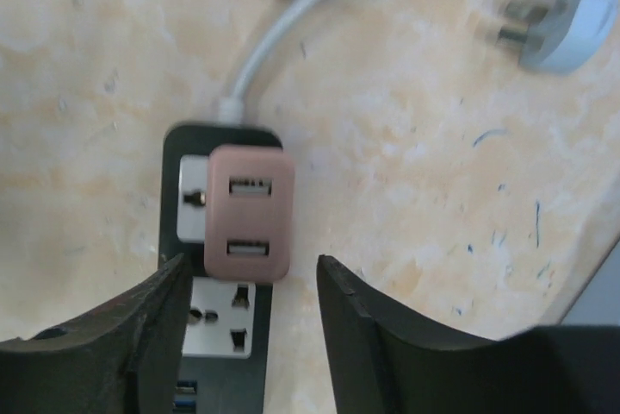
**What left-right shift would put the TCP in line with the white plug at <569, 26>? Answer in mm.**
Right by 131 millimeters

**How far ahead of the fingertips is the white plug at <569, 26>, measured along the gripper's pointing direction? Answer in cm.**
7.7 centimeters

